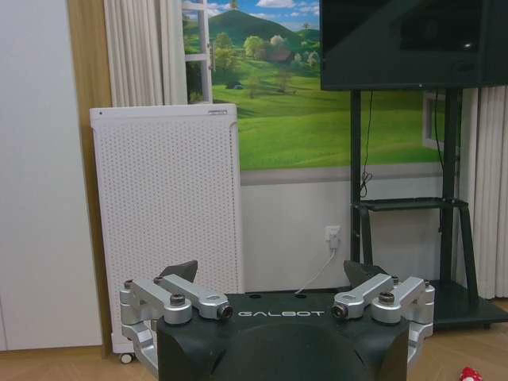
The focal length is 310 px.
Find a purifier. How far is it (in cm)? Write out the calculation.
Position in the image: (167, 223)
Edge pixels: (103, 231), (240, 217)
Size in pixels = √((240 - 103)² + (231 - 217)²) = 138 px
Physical size ≈ 54.8 cm
Distance from the camera = focal length · physical size / size in pixels = 310 · 54.8 / 138 = 123.1 cm
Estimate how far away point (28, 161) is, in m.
1.228
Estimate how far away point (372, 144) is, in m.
1.736
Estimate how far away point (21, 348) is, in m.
1.329
